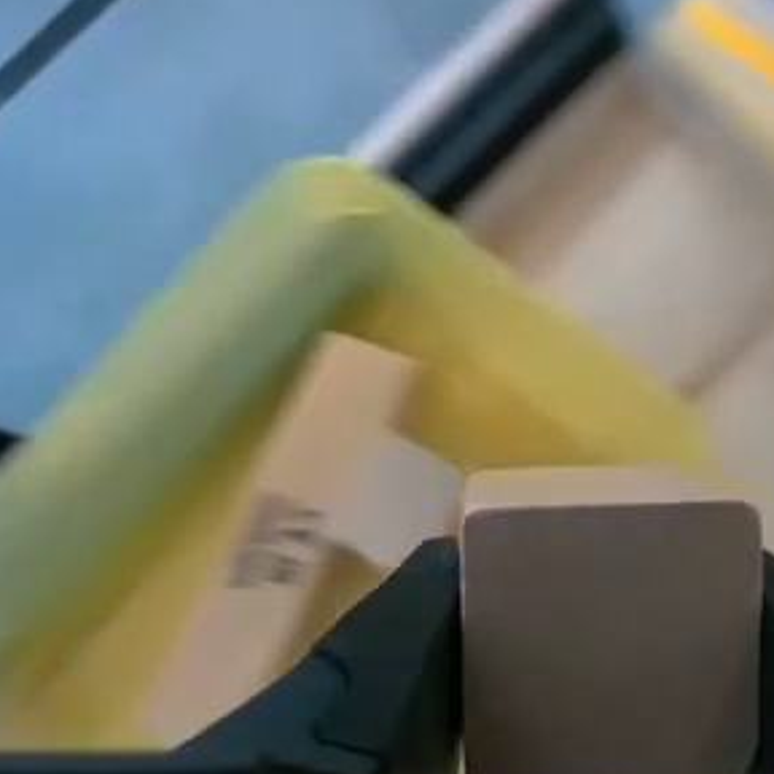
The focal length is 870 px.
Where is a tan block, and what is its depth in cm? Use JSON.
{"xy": [608, 635], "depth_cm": 8.6}
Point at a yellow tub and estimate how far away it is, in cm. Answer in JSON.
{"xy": [294, 372], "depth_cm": 25.3}
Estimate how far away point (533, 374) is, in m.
0.232
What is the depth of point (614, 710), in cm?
8.6
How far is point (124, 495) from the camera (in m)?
0.235
